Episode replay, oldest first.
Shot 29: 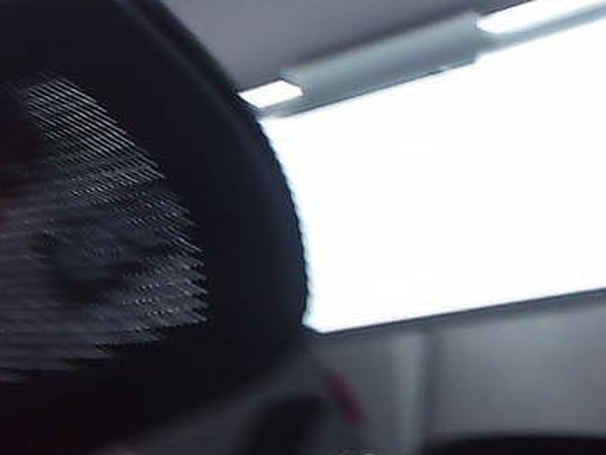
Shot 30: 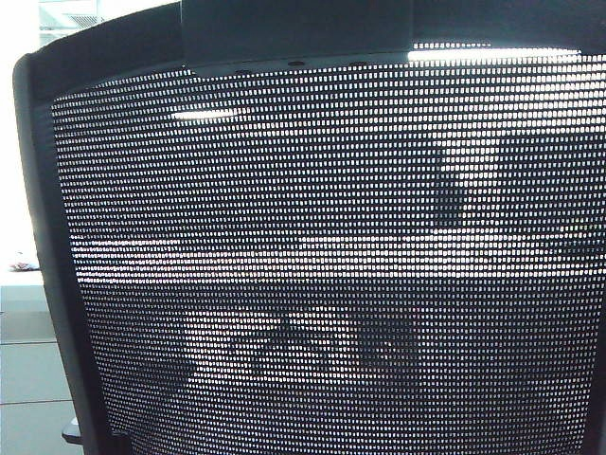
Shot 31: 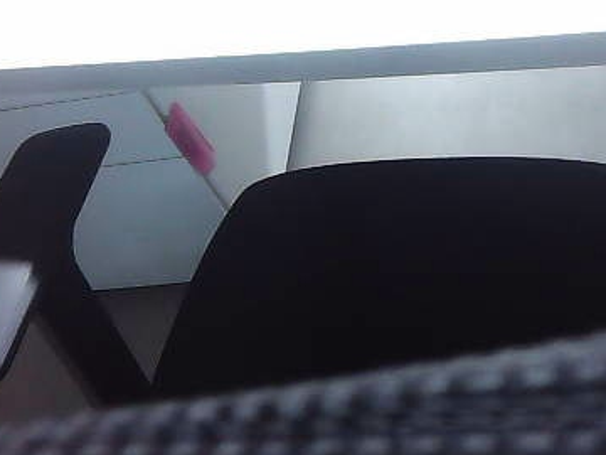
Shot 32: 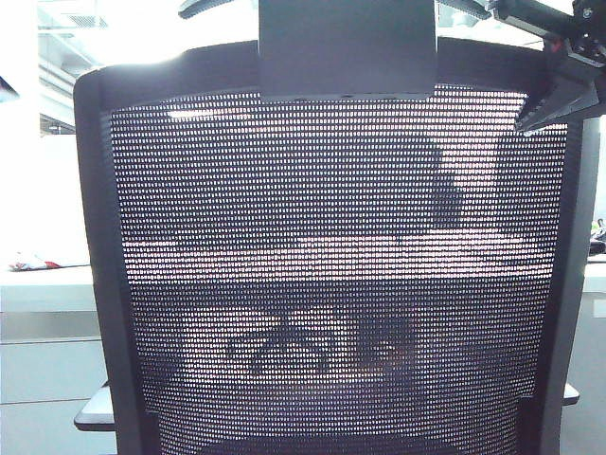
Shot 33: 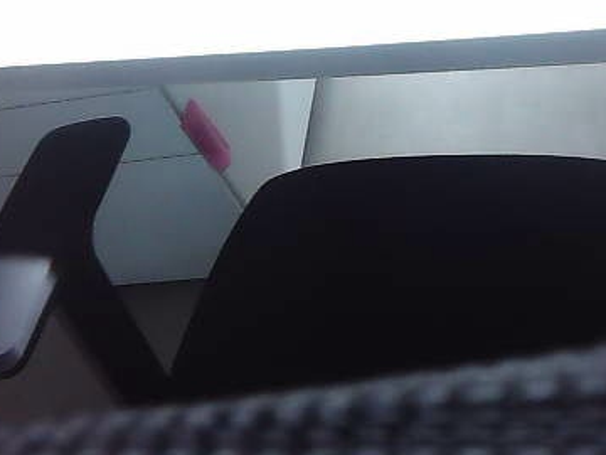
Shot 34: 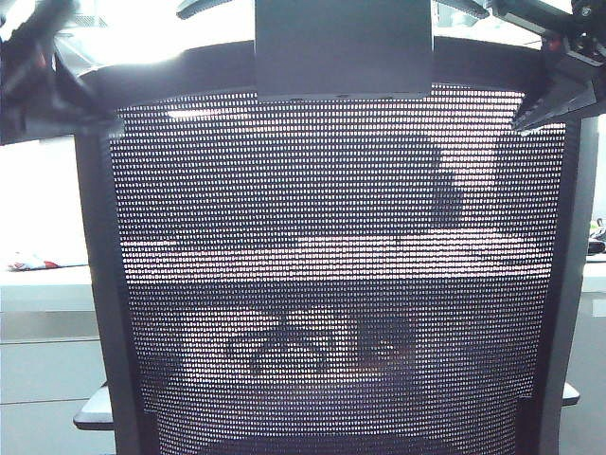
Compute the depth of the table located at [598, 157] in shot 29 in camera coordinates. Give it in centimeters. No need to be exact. 83 cm
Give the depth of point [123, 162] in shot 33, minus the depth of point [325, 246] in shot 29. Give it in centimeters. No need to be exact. 17 cm
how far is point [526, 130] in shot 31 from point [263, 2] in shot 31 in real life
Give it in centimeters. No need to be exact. 94 cm
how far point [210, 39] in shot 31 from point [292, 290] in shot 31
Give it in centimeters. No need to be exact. 23 cm
